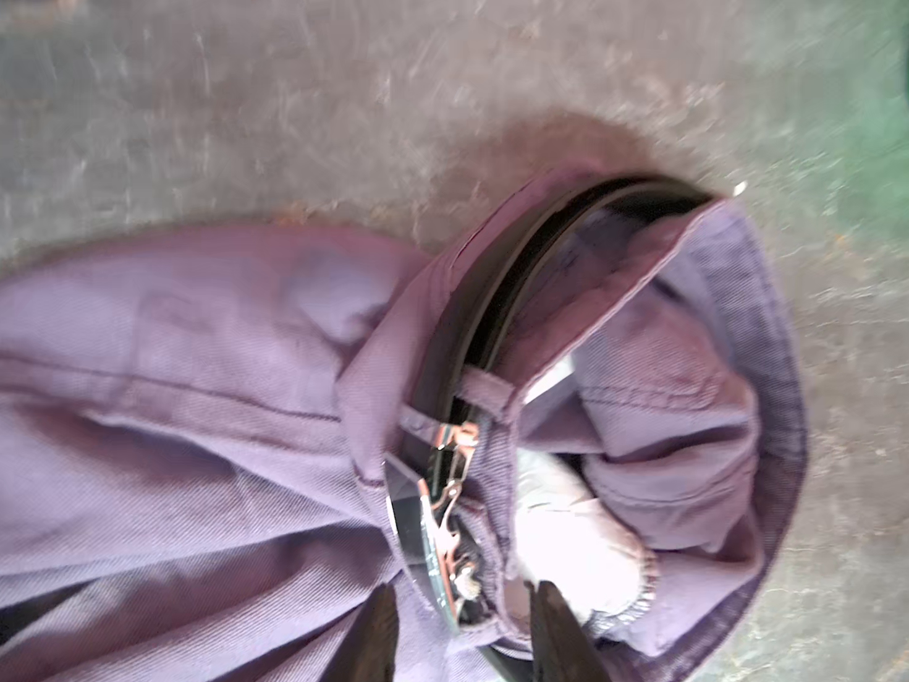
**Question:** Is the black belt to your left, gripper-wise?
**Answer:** Yep.

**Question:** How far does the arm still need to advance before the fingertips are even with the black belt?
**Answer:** About 0.061 m.

